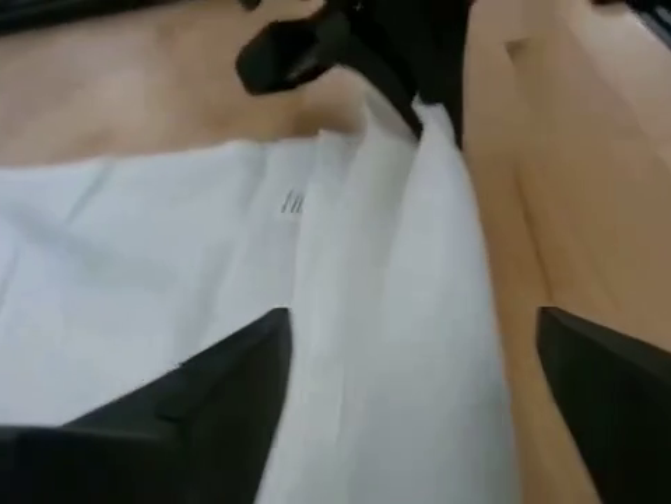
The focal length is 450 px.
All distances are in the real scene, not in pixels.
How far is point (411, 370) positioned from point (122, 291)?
0.15 m

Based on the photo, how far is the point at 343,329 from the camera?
188 millimetres

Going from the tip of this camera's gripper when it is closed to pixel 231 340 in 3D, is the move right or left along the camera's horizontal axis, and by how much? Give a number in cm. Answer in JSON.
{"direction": "left", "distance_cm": 3.9}

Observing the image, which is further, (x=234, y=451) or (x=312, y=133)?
(x=312, y=133)

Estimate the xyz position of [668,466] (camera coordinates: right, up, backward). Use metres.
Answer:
(0.048, -0.031, -0.061)

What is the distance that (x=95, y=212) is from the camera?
0.29 meters

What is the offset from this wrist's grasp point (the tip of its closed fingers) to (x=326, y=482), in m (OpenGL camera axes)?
(-0.022, -0.055, -0.040)

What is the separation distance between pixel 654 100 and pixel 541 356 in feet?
0.77

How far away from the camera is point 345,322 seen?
0.19m

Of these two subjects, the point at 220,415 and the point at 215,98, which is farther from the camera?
the point at 215,98

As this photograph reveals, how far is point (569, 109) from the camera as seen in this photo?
26.0 cm

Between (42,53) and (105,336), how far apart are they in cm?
46.5

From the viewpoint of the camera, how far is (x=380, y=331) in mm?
184

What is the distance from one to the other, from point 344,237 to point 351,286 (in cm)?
2.9

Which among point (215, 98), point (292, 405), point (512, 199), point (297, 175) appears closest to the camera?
point (292, 405)

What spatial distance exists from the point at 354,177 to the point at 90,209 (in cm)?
16.7

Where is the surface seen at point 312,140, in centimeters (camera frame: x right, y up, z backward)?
(-1.4, 7.1, -29.3)

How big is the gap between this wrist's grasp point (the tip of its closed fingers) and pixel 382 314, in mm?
81

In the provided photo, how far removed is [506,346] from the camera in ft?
0.55

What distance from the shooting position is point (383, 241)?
0.21 m

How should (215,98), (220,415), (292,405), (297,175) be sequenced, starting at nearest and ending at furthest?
(220,415) → (292,405) → (297,175) → (215,98)

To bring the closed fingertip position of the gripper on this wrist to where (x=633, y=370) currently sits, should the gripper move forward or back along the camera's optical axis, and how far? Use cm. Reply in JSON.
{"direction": "back", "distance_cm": 4.0}

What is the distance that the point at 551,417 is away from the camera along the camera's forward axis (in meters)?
0.14

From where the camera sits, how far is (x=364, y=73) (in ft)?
0.74

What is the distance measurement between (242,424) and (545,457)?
0.11m

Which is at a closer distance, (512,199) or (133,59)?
(512,199)

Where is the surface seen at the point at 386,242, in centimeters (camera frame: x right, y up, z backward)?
(2.5, 0.4, -21.4)
